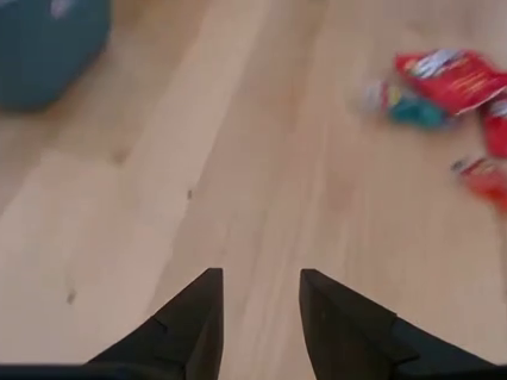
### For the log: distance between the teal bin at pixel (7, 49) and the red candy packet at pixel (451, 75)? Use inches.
approximately 11.4 in

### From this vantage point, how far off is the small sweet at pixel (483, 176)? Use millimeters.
approximately 260 mm

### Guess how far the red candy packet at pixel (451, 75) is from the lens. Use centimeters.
approximately 28.0 cm

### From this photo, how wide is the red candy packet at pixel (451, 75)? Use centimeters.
approximately 7.2 cm

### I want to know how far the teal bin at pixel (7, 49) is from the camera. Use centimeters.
approximately 19.8 cm

